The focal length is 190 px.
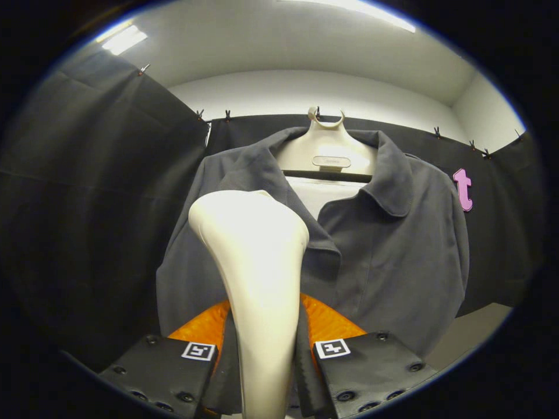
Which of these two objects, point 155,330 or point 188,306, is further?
point 155,330

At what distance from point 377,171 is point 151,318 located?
964mm

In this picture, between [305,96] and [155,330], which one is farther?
[305,96]

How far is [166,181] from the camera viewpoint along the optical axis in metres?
0.773

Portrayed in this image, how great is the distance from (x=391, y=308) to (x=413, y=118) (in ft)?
6.763

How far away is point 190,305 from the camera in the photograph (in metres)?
0.189

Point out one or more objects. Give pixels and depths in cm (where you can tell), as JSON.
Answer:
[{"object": "white garment steamer", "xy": [256, 274], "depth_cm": 10.4}, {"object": "cream hanger", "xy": [327, 148]}, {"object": "grey collared shirt", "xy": [391, 256], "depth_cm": 18.0}]

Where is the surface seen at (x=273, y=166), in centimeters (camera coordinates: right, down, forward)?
(-0.6, -5.8, 22.1)

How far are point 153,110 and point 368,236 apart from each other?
96.2 cm

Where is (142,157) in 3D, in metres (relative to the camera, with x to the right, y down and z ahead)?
(-0.553, -0.254, 0.608)

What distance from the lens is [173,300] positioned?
0.604 ft

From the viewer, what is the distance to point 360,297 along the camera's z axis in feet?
0.571

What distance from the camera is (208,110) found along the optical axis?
142.2 cm

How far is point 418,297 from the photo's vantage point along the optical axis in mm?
159

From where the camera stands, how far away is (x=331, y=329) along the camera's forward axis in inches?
3.21

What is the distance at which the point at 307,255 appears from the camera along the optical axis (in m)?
0.195

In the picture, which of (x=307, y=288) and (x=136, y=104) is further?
(x=136, y=104)

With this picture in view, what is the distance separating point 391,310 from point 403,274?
51 millimetres
